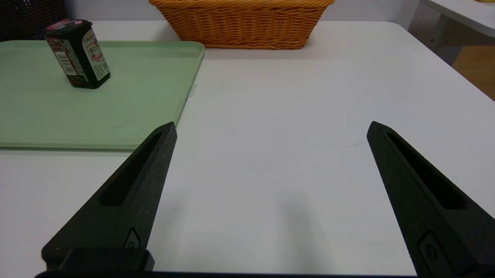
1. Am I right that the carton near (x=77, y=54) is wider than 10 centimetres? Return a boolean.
false
